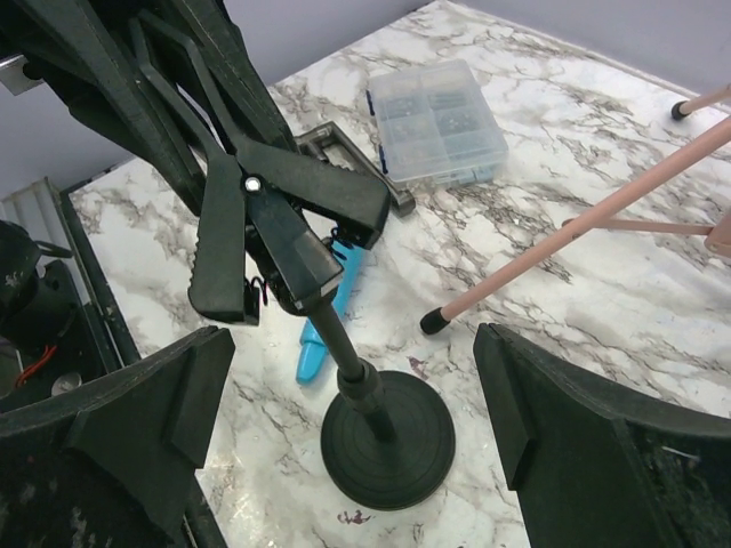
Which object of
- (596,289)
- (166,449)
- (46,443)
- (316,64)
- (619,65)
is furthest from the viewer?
(316,64)

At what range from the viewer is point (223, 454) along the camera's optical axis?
385 mm

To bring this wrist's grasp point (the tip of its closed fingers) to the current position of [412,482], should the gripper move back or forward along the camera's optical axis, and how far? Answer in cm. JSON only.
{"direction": "forward", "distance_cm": 19.4}

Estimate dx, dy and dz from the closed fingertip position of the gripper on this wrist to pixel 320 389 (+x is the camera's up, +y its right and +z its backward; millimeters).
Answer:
(-83, -38, -257)

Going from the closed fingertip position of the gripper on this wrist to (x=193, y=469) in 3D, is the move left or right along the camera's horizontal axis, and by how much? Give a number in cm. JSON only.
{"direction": "left", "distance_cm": 4.2}

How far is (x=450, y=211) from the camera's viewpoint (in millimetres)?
507

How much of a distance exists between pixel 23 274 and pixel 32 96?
1.076 ft

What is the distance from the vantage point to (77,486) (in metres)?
0.07

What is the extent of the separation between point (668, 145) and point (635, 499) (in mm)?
581

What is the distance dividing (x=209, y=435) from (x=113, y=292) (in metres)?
0.45

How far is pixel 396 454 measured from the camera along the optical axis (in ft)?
1.17

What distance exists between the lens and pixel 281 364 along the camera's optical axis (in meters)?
0.43

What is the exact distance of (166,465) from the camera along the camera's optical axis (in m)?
0.10

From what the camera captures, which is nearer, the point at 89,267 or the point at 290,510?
the point at 290,510

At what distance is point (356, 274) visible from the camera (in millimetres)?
454

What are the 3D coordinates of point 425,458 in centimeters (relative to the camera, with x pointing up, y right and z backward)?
(-14.3, 4.4, -35.1)

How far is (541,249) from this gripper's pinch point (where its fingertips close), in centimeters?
24.2

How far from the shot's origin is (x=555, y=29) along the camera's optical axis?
684 mm

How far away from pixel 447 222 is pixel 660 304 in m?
0.22

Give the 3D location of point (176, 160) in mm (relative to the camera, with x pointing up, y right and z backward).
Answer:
(28, -46, -107)

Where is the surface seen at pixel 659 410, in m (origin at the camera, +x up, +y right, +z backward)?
(-0.023, 0.049, -0.075)

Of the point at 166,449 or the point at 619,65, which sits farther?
the point at 619,65

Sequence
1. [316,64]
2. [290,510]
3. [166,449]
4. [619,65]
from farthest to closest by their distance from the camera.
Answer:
[316,64] > [619,65] > [290,510] > [166,449]

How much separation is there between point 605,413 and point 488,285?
30.6cm

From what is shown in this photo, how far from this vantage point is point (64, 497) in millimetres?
71

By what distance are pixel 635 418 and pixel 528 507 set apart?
0.05 m

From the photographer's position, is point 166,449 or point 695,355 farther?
point 695,355
